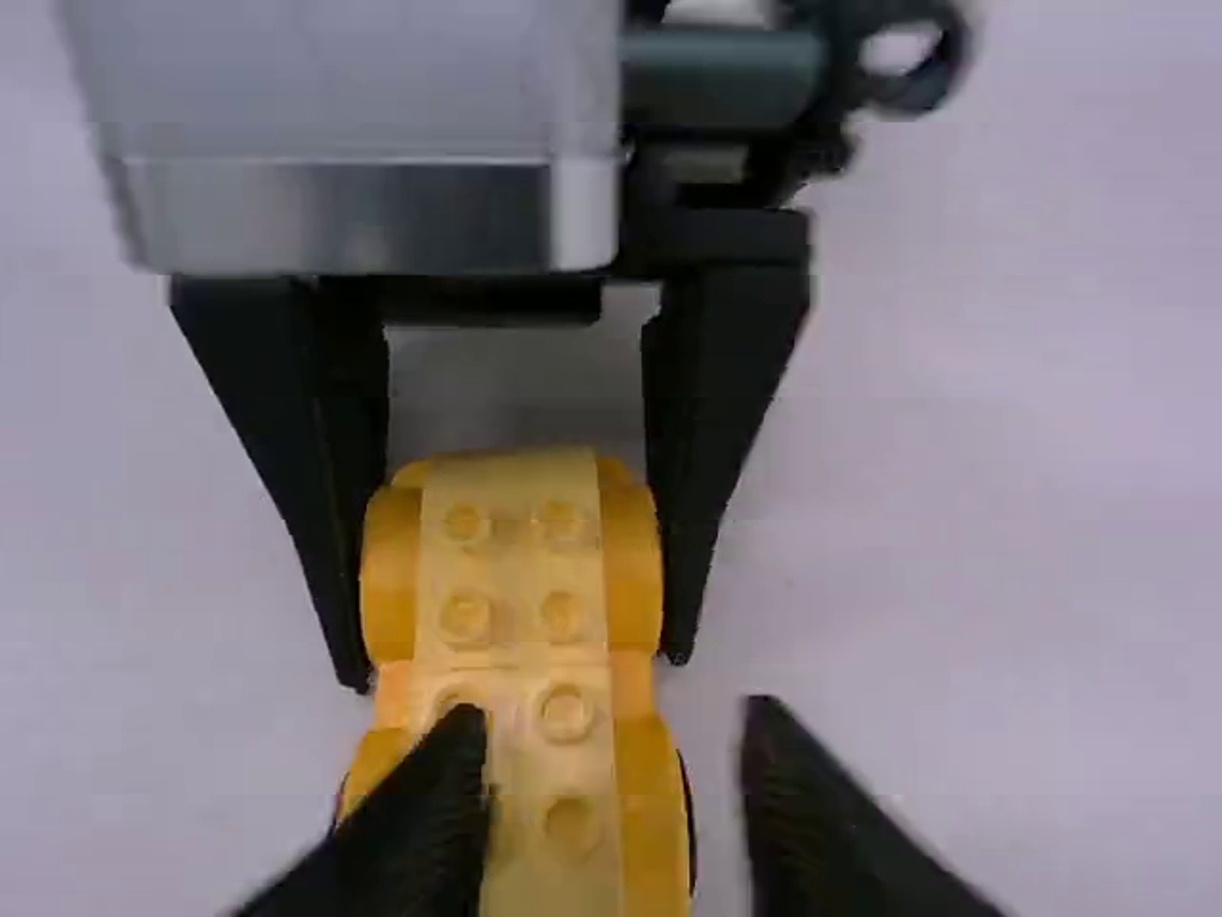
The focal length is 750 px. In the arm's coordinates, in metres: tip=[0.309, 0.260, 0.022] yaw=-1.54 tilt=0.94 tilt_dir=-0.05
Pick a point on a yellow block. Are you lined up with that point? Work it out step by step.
Yellow block: pixel (510, 568)
Going straight down, the gripper lands at: (605, 760)
Offset right in the image ≈ -0.016 m
Offset up in the image ≈ 0.031 m
Image right, in the arm's axes = (cos(yaw), sin(yaw)) = (cos(-1.54), sin(-1.54)) = (0.031, -1.000)
Image up, in the arm's axes = (-sin(yaw), cos(yaw)) = (1.000, 0.031)
Move = offset right × image right + offset up × image up = -0.016 × (0.031, -1.000) + 0.031 × (1.000, 0.031) = (0.031, 0.017) m
Goal = tip + move = (0.309, 0.260) + (0.031, 0.017) = (0.340, 0.277) m
Length of the move = √(0.031² + 0.017²) = 0.035 m
Lined up (within 0.02 m)? 0.035 ≥ 0.02, so no
